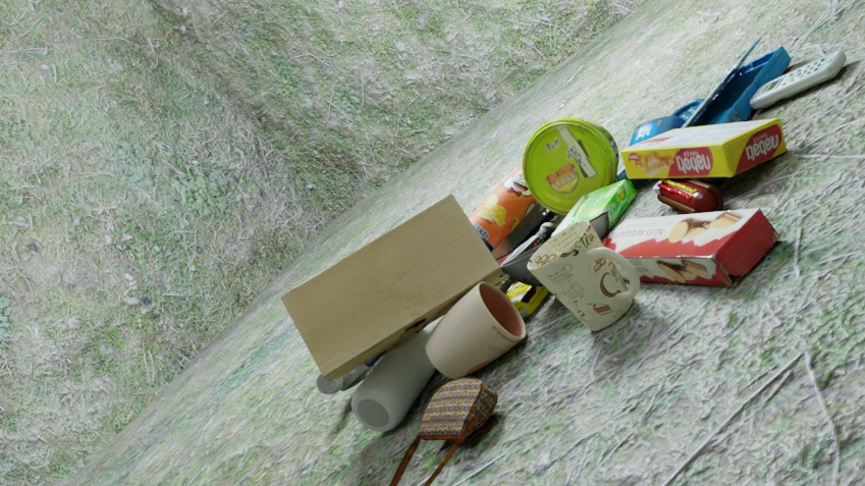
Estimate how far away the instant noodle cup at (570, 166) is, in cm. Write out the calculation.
Edge pixels: (521, 166), (618, 166)
Physical span across the line of sight ≈ 14.7 cm
Span in the image = 618 - 521 = 97 px
Focal length ≈ 930 px
Distance = focal length × physical span / span in the image = 930 × 14.7 / 97 = 140.9 cm
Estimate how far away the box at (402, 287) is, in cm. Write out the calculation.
Edge pixels: (303, 341), (479, 235)
Physical span across the line of sight ≈ 25.8 cm
Span in the image = √((479 - 303)² + (341 - 235)²) = 205 px
Distance = focal length × physical span / span in the image = 930 × 25.8 / 205 = 117.0 cm
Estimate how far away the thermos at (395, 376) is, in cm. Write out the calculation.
Edge pixels: (440, 319), (357, 419)
Physical span across the line of sight ≈ 17.3 cm
Span in the image = √((440 - 357)² + (419 - 319)²) = 130 px
Distance = focal length × physical span / span in the image = 930 × 17.3 / 130 = 123.8 cm
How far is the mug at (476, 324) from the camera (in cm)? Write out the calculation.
Edge pixels: (430, 361), (512, 302)
Physical span across the line of sight ≈ 12.3 cm
Span in the image = √((512 - 430)² + (361 - 302)²) = 101 px
Distance = focal length × physical span / span in the image = 930 × 12.3 / 101 = 113.3 cm
